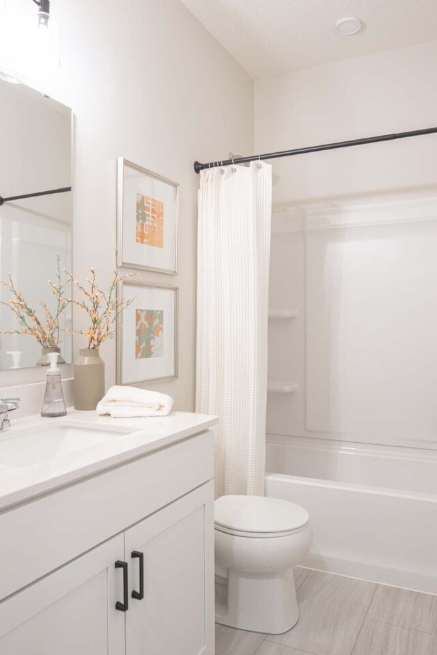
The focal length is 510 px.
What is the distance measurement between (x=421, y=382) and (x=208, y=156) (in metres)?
1.69

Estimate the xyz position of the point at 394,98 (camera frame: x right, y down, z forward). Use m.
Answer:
(1.00, -1.31, 2.92)

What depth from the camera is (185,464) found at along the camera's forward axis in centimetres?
146

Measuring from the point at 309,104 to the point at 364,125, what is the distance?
0.38 meters

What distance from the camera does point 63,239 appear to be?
1711 millimetres

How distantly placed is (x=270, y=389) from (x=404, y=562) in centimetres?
122

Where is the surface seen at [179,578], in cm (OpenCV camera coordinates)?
(-11, 70, 142)

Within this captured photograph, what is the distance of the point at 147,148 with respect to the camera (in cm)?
218

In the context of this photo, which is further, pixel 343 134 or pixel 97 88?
pixel 343 134

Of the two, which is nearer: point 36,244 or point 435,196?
point 36,244

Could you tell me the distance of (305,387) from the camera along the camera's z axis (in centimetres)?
311

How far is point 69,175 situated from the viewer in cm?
174

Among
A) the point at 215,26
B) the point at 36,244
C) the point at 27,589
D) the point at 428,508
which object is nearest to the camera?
the point at 27,589

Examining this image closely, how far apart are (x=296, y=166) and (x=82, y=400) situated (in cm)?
218

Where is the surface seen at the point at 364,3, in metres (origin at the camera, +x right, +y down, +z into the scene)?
(0.71, -1.57, 2.48)

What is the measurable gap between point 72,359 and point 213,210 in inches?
42.0

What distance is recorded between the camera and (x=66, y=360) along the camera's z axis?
1.73 metres

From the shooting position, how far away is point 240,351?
7.68 feet

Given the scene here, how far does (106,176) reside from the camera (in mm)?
1938

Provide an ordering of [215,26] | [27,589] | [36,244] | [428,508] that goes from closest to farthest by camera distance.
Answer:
[27,589] < [36,244] < [428,508] < [215,26]

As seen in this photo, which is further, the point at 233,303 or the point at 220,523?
the point at 233,303

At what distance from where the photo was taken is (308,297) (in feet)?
10.2

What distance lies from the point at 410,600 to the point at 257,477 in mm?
779
